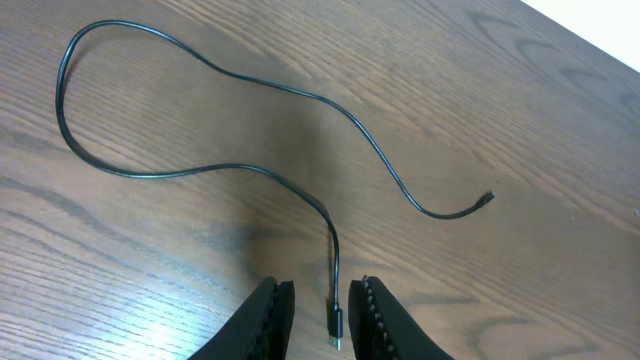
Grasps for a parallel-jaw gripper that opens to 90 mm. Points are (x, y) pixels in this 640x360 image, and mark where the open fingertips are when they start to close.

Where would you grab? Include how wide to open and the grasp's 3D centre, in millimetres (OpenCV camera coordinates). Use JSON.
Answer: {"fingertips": [[66, 35], [89, 54]], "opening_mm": 29, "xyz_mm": [-245, -136, 322]}

